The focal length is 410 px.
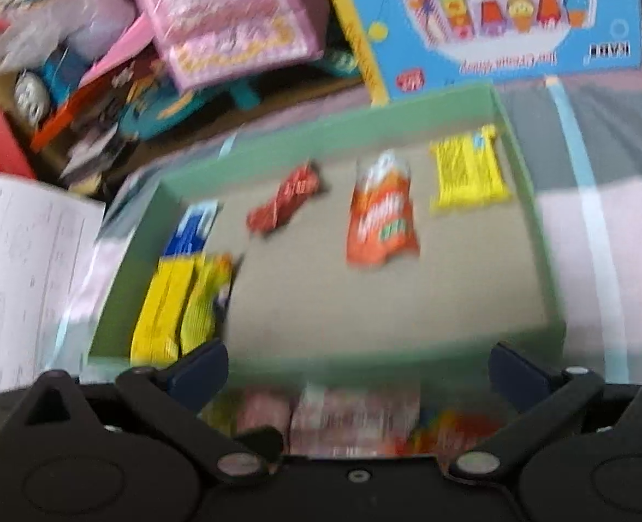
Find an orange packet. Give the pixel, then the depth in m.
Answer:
(382, 219), 0.321 m

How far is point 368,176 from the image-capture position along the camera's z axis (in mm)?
372

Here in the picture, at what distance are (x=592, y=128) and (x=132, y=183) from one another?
638mm

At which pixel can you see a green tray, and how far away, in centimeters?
(526, 193), 24.2 centimeters

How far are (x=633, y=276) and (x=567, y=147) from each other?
140mm

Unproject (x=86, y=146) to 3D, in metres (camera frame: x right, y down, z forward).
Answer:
(-0.486, -0.226, 0.709)

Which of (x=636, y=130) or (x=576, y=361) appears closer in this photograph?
(x=576, y=361)

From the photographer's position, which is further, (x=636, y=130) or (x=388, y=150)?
(x=388, y=150)

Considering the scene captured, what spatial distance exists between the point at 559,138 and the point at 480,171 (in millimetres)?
96

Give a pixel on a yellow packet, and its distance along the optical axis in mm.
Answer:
(467, 170), 306 mm

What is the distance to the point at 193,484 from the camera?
51 mm

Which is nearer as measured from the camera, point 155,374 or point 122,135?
point 155,374

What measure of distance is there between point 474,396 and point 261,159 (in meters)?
0.314

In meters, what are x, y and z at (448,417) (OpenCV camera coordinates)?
(0.075, 0.095, 0.222)

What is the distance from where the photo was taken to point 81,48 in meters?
0.596

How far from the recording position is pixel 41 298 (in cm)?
51.7

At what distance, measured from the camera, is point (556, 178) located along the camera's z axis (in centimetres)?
28.7

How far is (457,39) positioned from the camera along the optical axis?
36.9 cm

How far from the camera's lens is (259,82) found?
22.37 inches

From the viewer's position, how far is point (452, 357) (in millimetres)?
204

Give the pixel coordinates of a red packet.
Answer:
(286,200)
